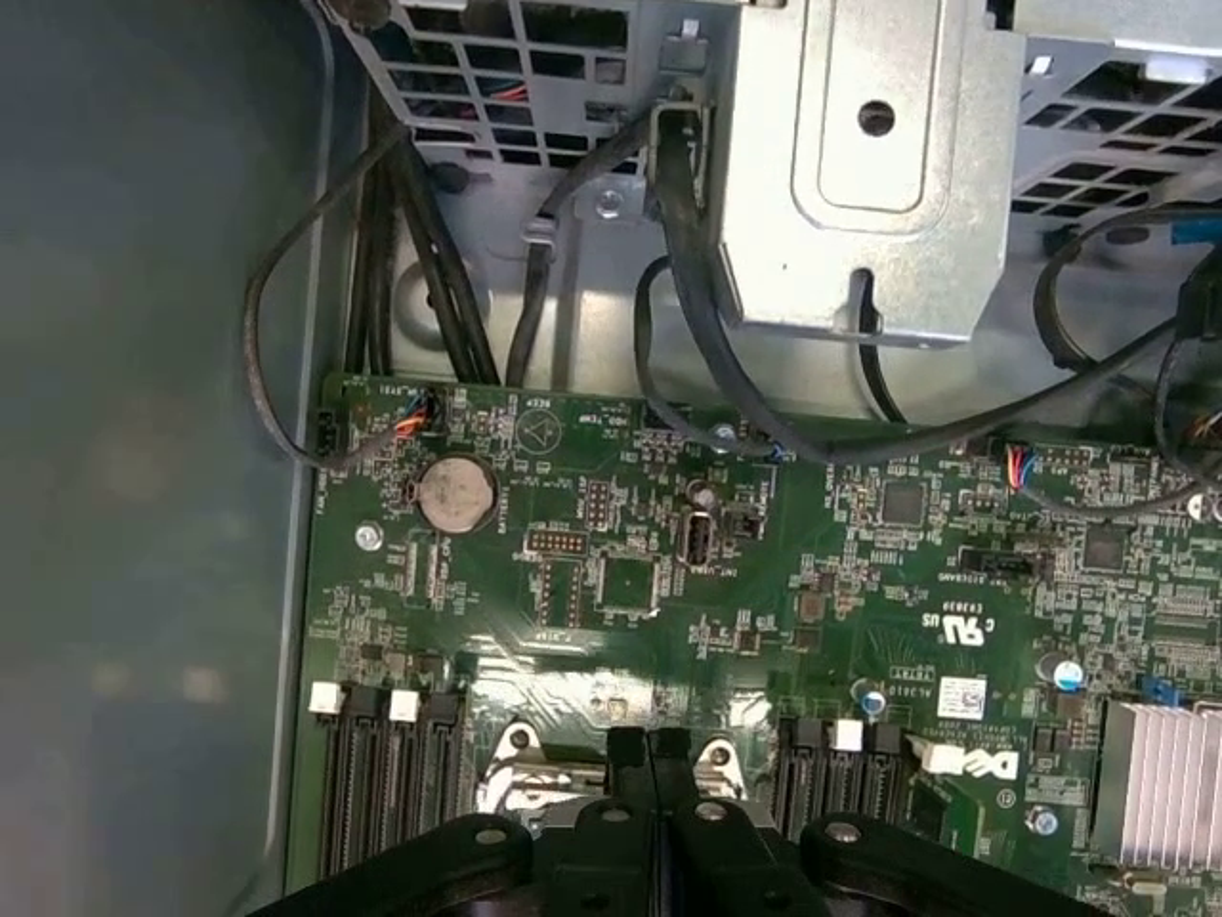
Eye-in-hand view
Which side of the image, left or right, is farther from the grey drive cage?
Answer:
left
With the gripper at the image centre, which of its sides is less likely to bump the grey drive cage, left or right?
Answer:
left
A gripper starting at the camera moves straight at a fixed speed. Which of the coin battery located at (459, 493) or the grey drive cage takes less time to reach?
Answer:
the grey drive cage
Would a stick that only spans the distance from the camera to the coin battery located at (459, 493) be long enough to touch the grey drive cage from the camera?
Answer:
yes
